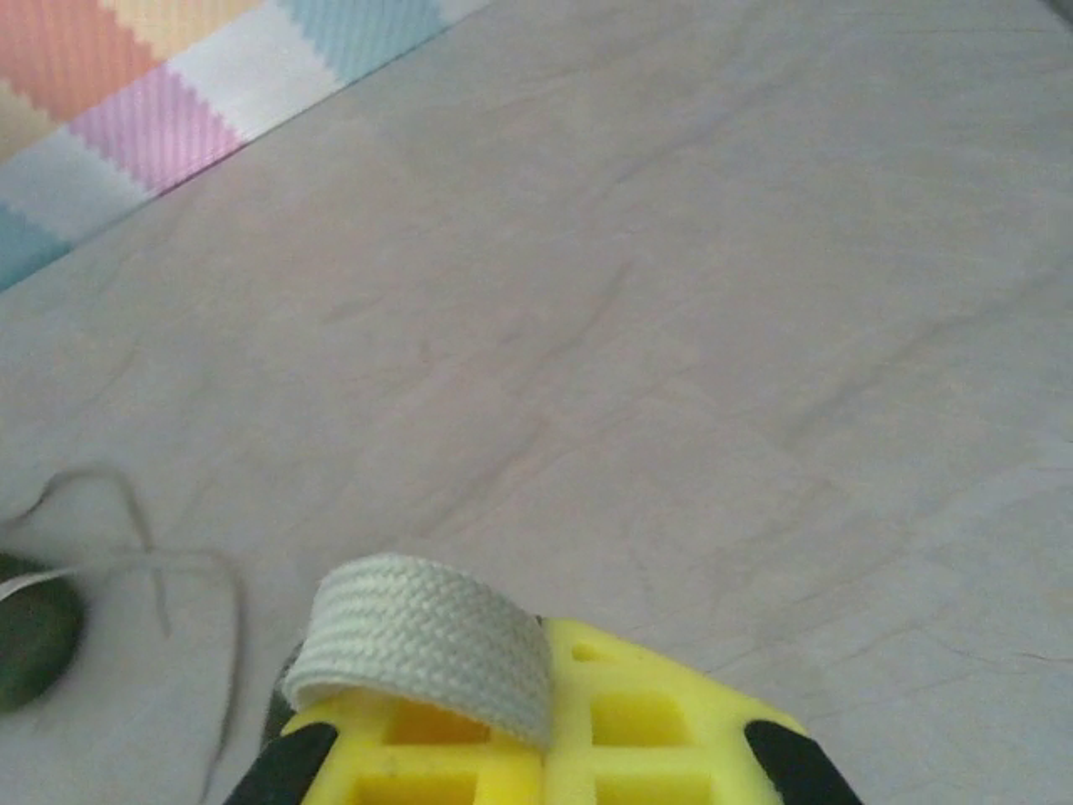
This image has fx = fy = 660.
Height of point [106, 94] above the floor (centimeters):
7.9
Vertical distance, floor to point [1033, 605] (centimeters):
0.0
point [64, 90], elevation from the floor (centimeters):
9.4
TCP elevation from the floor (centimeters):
21.6
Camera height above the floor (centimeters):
31.0
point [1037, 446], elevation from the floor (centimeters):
0.0
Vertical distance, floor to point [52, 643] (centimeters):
2.3
